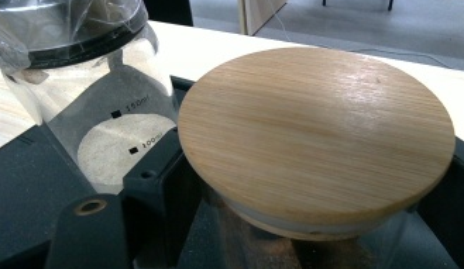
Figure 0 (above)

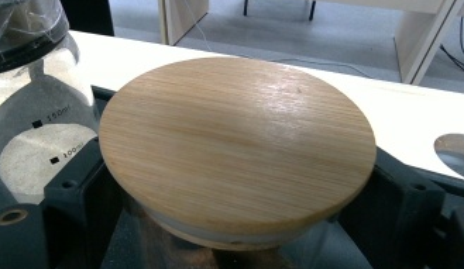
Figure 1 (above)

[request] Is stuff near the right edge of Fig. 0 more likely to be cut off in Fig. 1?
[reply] no
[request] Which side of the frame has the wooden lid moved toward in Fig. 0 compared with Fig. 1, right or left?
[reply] right
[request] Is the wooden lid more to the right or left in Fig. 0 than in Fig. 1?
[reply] right
